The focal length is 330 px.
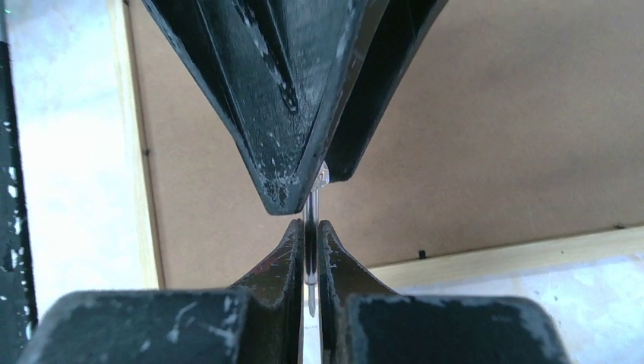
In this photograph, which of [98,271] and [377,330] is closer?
[377,330]

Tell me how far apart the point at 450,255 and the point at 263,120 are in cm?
18.1

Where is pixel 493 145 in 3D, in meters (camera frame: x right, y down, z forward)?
(0.118, -0.027, 0.225)

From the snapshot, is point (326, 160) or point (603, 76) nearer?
point (326, 160)

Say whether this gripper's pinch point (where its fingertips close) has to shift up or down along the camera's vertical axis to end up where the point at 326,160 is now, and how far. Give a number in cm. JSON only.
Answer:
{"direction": "up", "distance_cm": 3.0}

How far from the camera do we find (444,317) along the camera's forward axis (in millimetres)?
33

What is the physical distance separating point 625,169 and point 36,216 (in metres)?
0.46

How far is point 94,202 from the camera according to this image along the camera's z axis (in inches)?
11.08

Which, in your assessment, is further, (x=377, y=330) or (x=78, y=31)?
(x=78, y=31)

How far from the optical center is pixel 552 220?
0.22 metres

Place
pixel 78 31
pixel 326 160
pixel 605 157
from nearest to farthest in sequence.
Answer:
pixel 326 160 < pixel 605 157 < pixel 78 31

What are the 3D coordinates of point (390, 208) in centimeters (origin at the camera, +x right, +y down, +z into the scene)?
(4.8, 1.7, 23.3)

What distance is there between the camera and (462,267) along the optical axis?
21.8 cm

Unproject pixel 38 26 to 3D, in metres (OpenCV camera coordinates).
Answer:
(-0.266, -0.148, 0.305)

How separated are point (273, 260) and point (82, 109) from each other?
0.956ft

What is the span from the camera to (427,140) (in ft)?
0.76

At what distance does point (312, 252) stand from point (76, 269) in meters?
0.28

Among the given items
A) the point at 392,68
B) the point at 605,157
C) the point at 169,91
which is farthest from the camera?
the point at 169,91

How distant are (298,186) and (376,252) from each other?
0.15 metres

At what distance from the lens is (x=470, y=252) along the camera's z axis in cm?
22.0

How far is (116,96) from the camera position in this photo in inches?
11.17

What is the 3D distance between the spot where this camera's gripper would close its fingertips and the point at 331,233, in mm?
24

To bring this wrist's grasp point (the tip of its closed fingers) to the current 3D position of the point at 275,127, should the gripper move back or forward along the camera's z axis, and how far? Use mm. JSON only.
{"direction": "back", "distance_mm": 57}

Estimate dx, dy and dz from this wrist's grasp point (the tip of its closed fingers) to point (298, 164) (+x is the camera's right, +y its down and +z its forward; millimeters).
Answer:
(-3, -26, -56)

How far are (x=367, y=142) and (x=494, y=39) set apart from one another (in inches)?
6.80

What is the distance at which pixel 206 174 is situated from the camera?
0.850 ft

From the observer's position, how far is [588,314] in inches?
8.39
